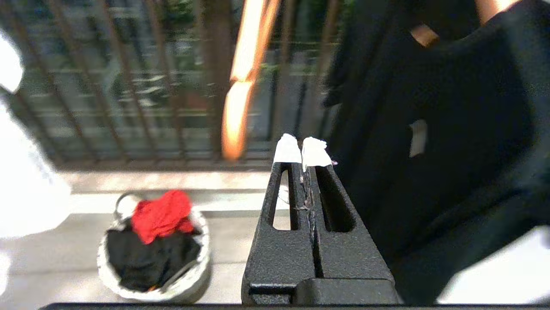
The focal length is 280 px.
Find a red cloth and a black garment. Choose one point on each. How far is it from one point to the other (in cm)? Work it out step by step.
Red cloth: at (159, 218), depth ~ 101.4 cm
Black garment: at (146, 264), depth ~ 94.5 cm
Gap across the image ~ 14.4 cm
Depth gap = 101.4 - 94.5 = 6.9 cm
Distance = sqrt(gap across the image**2 + depth gap**2) = sqrt(14.4**2 + 6.9**2) = 16.0 cm
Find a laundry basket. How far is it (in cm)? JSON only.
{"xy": [186, 285], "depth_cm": 93.7}
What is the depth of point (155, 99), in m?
1.048
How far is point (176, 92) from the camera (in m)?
1.029
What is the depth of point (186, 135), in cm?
120.3
